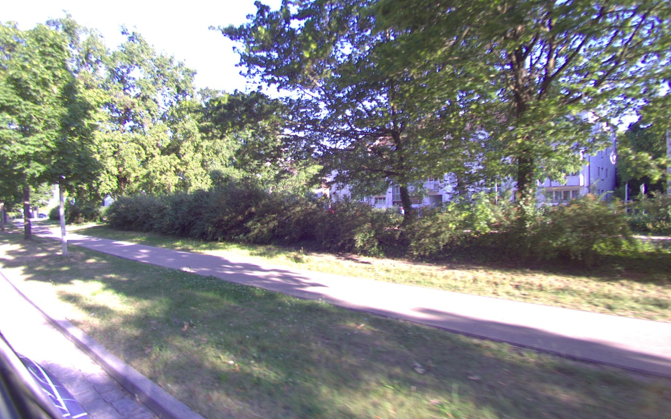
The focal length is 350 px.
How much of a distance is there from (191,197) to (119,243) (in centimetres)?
330

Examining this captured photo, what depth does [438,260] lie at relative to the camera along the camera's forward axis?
303 inches

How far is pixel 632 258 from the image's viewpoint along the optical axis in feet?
21.2

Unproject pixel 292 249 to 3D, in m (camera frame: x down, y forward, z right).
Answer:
(1.13, 10.20, -1.25)

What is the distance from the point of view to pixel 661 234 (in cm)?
682

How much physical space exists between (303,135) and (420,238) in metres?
5.31

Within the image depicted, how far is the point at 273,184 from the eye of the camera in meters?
13.4

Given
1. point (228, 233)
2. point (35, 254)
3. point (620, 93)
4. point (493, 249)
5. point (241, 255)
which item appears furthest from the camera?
point (228, 233)

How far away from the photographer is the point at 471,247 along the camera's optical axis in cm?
832

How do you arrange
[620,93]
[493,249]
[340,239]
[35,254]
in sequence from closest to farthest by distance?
[620,93] < [493,249] < [340,239] < [35,254]

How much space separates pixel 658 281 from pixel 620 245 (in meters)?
1.95

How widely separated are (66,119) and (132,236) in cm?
786

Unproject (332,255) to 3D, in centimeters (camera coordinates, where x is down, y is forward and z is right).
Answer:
(114, 895, -7)

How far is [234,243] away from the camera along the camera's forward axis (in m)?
11.9

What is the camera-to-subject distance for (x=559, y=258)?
6.97 meters

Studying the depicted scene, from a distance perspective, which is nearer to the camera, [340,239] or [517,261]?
[517,261]

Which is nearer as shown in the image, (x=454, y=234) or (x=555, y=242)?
(x=555, y=242)

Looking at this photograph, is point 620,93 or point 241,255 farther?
point 241,255

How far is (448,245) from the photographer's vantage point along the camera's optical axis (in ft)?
28.2

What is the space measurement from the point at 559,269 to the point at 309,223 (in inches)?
285

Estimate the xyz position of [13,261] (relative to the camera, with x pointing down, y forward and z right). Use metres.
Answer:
(1.40, 9.56, -8.83)

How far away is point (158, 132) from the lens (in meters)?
28.5

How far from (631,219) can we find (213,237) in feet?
42.5
